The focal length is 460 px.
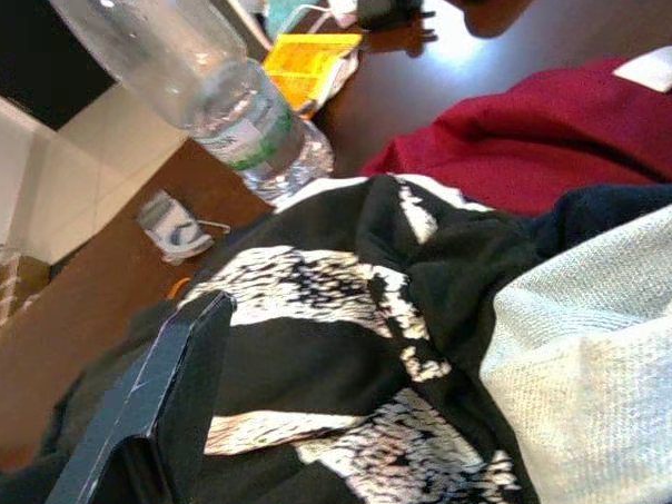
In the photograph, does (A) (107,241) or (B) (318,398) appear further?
(A) (107,241)

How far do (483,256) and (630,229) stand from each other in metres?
0.043

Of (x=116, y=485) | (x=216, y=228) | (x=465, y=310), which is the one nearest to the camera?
(x=116, y=485)

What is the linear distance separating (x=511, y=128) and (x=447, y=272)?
0.117 m

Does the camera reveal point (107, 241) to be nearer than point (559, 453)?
No

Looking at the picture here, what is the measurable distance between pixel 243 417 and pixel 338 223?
8.4 cm

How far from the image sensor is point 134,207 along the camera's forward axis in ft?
1.747

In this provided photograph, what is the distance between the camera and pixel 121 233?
0.512 metres

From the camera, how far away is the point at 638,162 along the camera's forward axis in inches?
7.49

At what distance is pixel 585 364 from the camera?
0.082 metres

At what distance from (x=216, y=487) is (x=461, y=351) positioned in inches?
3.78

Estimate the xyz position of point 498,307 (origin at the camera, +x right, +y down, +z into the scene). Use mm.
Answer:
(44, 15, 122)

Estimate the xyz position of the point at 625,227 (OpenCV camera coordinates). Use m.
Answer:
(0.070, -0.006, 0.109)

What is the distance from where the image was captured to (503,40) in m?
0.347

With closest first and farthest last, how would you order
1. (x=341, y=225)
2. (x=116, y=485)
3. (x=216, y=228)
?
(x=116, y=485) < (x=341, y=225) < (x=216, y=228)

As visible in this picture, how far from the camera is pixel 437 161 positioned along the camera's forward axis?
0.264m

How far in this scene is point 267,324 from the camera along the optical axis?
0.579ft

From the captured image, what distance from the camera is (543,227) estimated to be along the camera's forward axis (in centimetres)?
15.4

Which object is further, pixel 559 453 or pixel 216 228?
pixel 216 228

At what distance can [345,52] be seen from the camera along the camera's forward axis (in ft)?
1.442

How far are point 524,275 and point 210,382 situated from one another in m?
0.082

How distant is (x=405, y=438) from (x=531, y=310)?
6.0cm

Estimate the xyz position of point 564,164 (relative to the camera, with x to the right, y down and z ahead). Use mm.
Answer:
(106, -41, 210)
